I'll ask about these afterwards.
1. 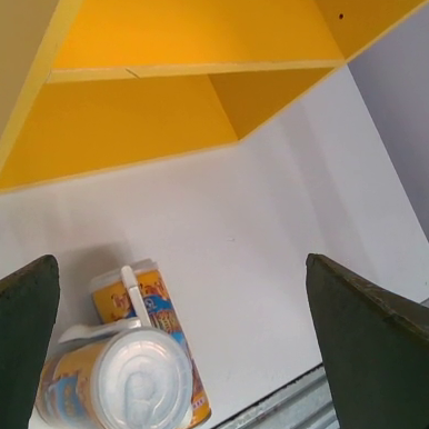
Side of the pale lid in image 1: left.
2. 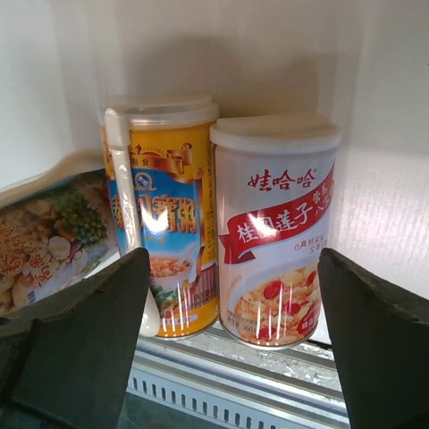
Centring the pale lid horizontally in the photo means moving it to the left.
